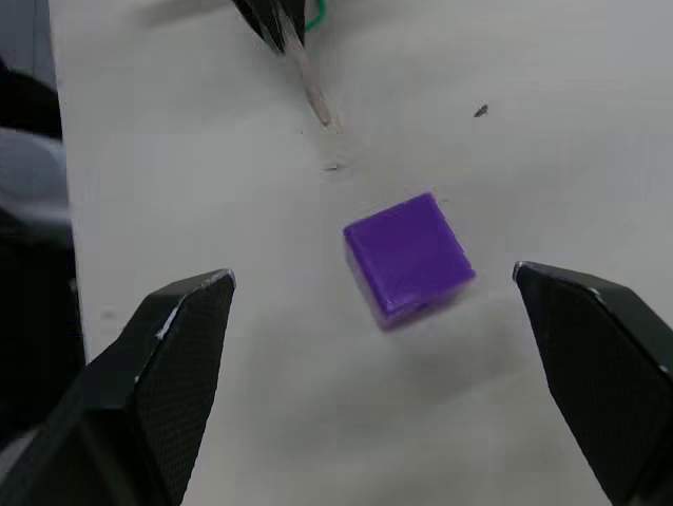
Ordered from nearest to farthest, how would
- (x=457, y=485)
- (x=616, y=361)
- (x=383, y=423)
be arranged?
(x=616, y=361) → (x=457, y=485) → (x=383, y=423)

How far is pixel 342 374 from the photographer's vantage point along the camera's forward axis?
0.419ft

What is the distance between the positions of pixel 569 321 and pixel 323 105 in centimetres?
12.7

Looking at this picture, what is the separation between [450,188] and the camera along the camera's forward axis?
152 millimetres

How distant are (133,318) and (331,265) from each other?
0.272ft

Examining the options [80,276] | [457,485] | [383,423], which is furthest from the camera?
[80,276]

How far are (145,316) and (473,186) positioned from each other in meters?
0.122

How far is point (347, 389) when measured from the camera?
125 mm

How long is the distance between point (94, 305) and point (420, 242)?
118 millimetres

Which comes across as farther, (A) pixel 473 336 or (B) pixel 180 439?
(A) pixel 473 336

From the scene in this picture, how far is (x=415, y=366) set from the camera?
128 millimetres

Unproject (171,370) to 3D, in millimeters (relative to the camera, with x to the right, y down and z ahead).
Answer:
(-26, 19, 65)

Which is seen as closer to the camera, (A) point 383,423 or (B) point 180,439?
(B) point 180,439

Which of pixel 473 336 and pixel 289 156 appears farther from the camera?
pixel 289 156

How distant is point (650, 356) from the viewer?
0.060m

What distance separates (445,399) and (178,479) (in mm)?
78

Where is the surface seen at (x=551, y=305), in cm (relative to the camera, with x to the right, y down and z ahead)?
(4.5, 1.1, 8.6)

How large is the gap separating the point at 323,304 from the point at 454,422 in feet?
0.175

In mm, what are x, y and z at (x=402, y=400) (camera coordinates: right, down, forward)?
(19, 44, 122)

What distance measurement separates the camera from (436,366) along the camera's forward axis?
0.126 metres

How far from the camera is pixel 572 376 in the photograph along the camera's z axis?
0.078 metres

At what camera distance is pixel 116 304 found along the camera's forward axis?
148 mm

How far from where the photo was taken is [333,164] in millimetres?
161
